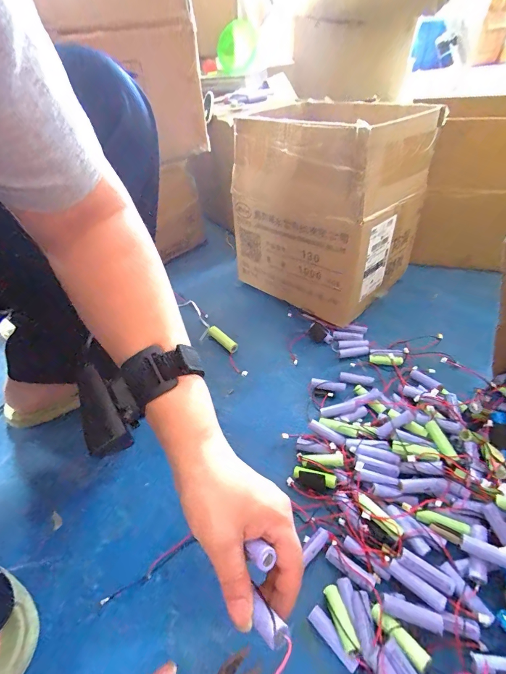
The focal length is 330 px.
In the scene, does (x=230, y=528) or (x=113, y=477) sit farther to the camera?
(x=113, y=477)

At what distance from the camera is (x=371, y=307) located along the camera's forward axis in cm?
62.4

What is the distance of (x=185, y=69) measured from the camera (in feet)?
1.692

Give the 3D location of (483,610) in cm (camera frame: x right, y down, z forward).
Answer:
(20.1, 24.0, 28.9)

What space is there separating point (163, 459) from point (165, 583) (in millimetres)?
136

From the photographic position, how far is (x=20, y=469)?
460mm

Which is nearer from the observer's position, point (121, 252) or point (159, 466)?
point (121, 252)

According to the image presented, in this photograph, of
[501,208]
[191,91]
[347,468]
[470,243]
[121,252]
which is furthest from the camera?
[470,243]

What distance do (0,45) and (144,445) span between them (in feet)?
1.351

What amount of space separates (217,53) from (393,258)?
3.096 ft

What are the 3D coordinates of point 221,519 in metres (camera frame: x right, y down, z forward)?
(-0.020, 0.117, 0.211)

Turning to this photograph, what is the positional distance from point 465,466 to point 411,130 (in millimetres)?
440

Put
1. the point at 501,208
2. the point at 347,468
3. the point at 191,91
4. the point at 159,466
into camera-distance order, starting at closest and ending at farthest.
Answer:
the point at 347,468 → the point at 159,466 → the point at 191,91 → the point at 501,208

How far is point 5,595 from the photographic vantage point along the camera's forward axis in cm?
31.8

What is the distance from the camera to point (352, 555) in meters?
0.333

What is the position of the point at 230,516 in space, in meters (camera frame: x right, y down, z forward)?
(-0.014, 0.115, 0.212)

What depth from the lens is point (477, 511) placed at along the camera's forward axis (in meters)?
0.341

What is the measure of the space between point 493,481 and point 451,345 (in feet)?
1.127

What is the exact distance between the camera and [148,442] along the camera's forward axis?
45.2 cm

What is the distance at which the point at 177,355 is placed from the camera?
0.797ft

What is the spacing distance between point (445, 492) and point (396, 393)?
14.5cm

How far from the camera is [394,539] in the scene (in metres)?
0.328

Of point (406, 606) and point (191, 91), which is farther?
point (191, 91)
